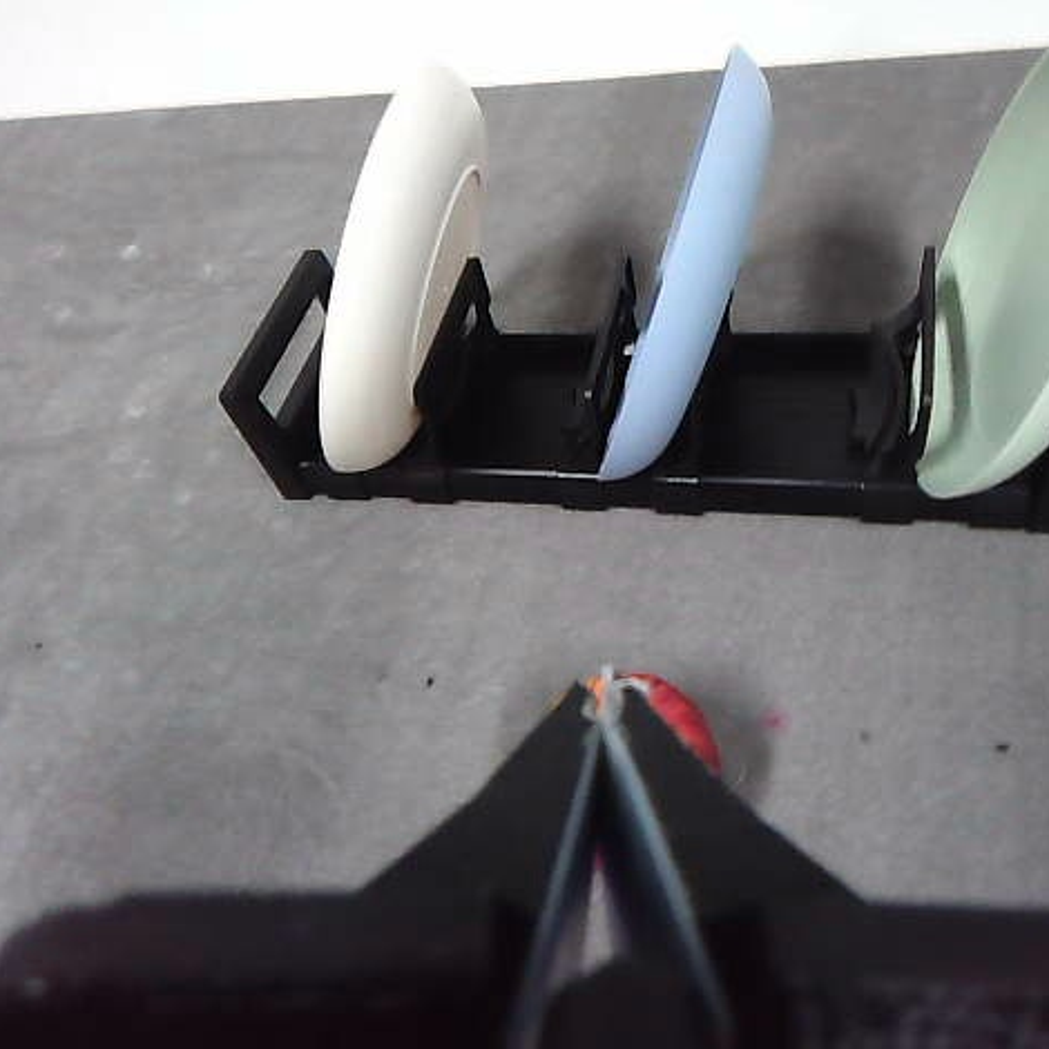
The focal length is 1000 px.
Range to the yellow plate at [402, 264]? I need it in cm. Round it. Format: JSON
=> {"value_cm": 41}
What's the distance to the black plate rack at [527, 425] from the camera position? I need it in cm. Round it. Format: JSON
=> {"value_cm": 56}
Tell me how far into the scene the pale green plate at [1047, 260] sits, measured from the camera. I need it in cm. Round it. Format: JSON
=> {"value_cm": 43}
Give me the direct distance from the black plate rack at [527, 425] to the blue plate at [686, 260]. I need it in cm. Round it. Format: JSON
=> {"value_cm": 20}
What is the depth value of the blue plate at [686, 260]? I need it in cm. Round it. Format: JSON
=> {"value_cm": 37}
